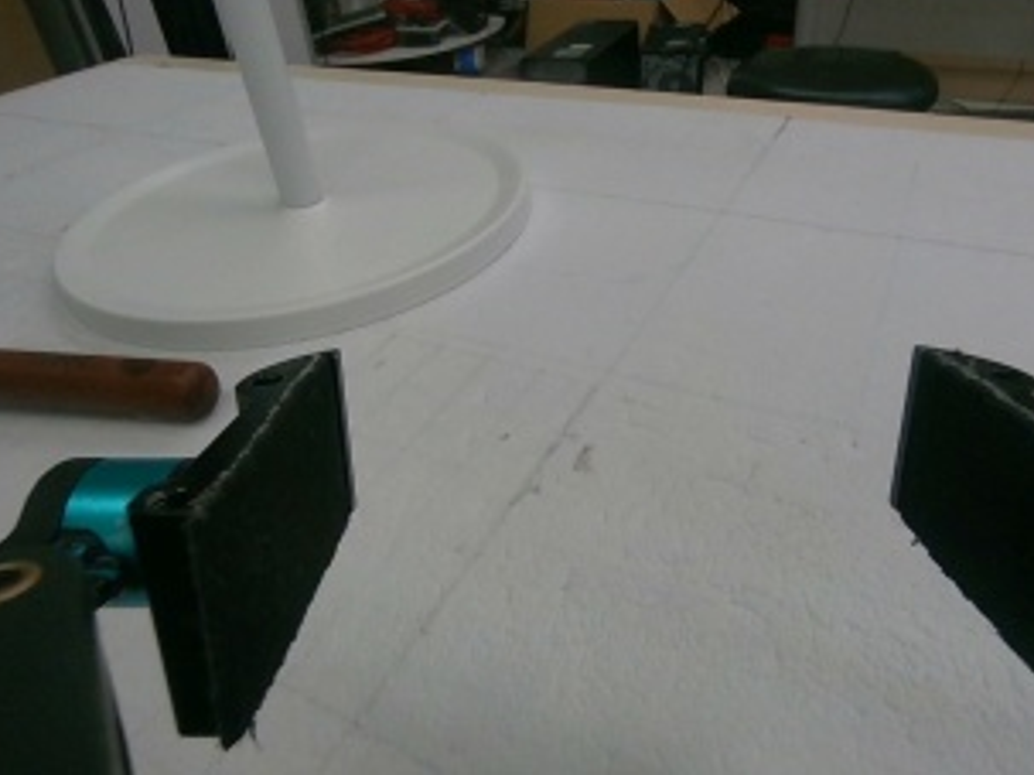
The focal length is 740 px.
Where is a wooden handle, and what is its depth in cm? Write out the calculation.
Position in the image: (35, 377)
Edge pixels: (20, 409), (23, 351)
Span in pixels = √((23 − 20)² + (409 − 351)²) = 58 px
True span ≈ 1.9 cm
Depth = focal length × true span ÷ span in pixels = 740 × 1.9 ÷ 58 = 24.2 cm
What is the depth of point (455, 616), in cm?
16.9
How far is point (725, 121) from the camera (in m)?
0.420
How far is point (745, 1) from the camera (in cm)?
274.7
